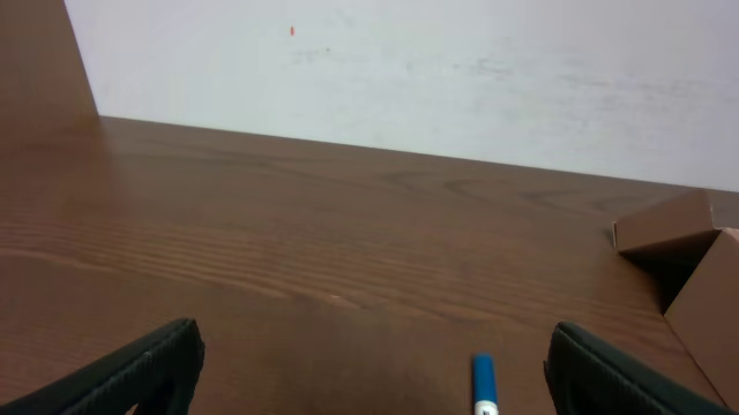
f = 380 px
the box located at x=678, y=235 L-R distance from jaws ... Right: 277 mm.
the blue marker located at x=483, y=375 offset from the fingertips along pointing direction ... 117 mm.
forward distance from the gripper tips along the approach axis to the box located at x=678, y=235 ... 220 mm.
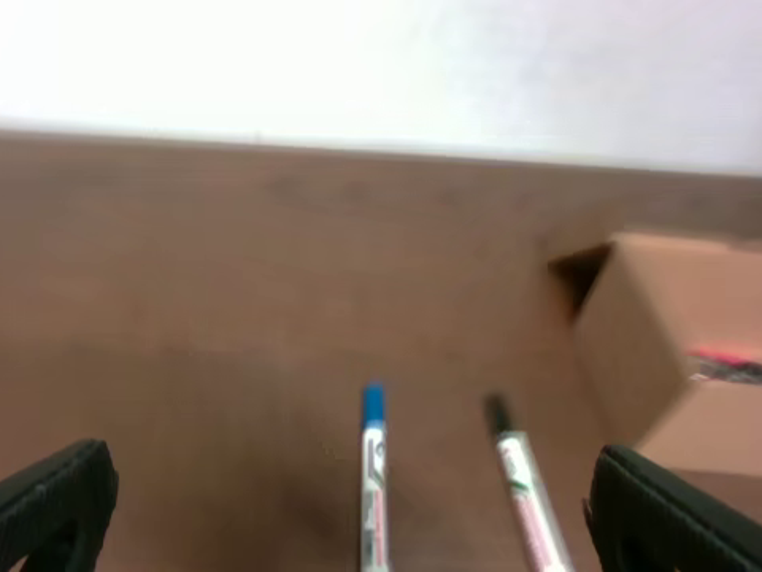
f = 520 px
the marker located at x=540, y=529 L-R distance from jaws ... Right: 125 mm.
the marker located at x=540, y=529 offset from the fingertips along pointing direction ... 158 mm.
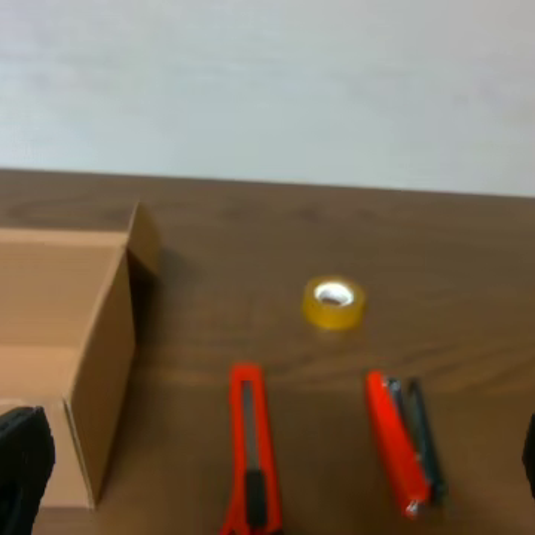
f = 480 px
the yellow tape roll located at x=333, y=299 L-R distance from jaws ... Right: 50 mm.
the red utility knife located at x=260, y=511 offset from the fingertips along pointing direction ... 124 mm.
